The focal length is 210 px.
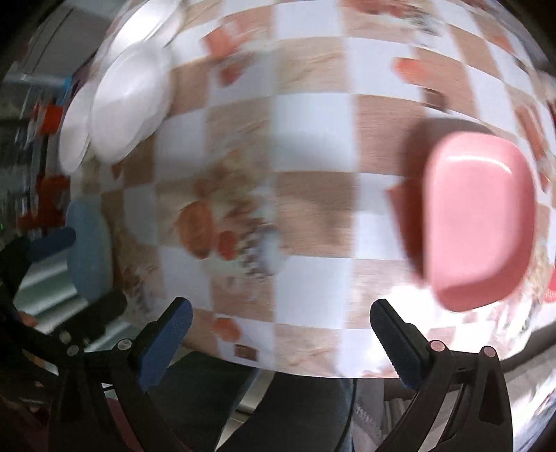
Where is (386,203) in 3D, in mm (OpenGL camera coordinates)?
(89, 26, -159)

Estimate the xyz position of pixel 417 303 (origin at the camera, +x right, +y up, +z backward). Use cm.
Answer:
(11.8, -5.7, -14.7)

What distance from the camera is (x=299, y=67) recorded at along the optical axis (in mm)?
185

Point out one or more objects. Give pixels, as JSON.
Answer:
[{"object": "pink square plate", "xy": [479, 222]}]

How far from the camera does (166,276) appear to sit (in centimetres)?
22.8

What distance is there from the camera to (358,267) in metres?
0.164

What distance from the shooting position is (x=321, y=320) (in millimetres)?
174

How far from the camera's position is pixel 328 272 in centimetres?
17.2

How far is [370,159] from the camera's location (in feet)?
0.532

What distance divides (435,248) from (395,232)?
4.0 centimetres

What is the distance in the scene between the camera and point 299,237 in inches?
7.07

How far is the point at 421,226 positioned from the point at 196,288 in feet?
0.731

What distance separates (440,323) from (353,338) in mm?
82

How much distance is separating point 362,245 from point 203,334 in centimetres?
18.4

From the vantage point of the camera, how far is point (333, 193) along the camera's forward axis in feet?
0.565
